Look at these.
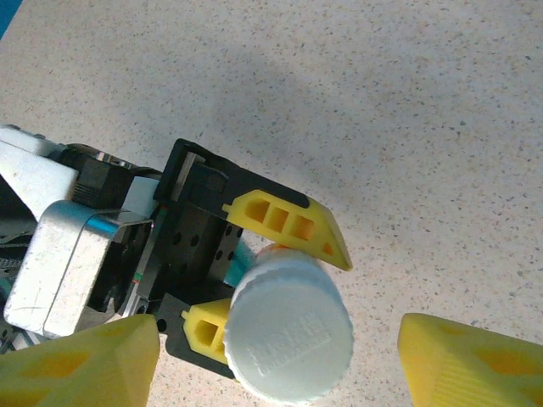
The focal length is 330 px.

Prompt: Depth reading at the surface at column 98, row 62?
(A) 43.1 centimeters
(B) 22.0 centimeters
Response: A

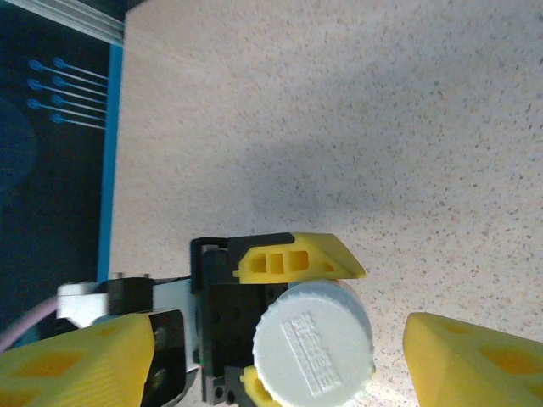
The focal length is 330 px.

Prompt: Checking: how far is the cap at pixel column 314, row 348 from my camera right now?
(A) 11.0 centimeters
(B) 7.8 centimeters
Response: A

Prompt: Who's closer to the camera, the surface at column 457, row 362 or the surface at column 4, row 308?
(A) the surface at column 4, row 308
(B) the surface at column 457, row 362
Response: B

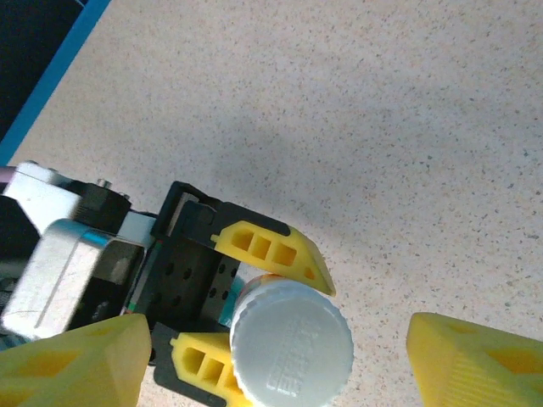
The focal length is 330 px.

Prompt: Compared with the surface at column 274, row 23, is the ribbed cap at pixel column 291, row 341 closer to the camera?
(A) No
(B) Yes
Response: B

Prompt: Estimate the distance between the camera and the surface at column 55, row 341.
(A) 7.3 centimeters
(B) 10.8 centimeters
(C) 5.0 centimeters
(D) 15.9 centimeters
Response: A

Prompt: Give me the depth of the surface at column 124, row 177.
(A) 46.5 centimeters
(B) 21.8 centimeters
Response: A

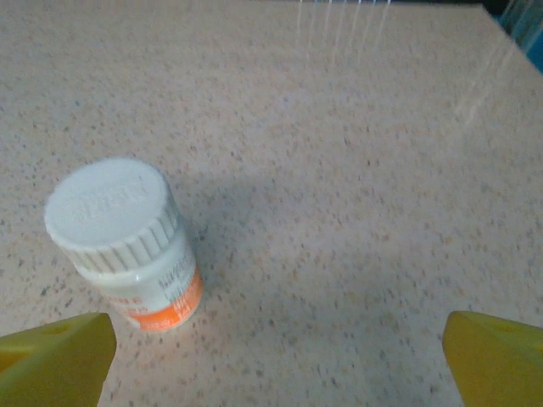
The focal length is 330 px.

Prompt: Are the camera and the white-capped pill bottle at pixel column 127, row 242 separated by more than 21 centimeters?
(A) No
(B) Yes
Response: A

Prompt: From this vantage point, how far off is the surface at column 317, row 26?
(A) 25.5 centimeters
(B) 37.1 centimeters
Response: B

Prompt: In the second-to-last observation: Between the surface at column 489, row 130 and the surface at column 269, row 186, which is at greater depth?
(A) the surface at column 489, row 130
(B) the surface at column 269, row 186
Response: B

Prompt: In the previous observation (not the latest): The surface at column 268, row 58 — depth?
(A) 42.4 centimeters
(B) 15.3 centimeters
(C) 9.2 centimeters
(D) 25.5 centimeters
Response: A

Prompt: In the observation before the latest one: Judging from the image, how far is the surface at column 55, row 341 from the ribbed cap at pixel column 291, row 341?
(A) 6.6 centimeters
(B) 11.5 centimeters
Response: A

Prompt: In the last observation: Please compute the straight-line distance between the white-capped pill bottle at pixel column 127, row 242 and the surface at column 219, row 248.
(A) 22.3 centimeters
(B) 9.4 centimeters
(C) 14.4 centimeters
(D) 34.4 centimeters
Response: B

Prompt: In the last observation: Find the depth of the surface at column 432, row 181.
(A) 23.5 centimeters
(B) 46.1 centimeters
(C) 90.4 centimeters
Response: A

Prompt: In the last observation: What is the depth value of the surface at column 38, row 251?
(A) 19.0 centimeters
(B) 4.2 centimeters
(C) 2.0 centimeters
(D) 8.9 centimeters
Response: A

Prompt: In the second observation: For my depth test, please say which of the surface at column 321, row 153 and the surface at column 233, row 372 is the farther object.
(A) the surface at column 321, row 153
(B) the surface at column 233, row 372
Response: A

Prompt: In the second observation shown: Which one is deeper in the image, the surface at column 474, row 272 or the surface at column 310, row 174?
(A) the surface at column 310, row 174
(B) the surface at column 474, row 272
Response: A

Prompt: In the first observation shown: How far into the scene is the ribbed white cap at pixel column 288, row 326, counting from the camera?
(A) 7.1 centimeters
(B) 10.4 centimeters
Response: B

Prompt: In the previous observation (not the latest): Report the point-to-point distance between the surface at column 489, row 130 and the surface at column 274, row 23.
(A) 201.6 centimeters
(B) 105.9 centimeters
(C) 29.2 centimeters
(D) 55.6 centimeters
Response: C

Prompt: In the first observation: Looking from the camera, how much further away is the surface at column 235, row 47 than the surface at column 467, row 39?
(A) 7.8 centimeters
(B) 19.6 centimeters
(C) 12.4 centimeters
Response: A

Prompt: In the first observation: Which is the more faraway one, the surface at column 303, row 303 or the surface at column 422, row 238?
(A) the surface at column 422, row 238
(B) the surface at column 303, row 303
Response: A

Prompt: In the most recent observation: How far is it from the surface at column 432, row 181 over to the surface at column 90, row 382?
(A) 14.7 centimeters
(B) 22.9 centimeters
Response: B

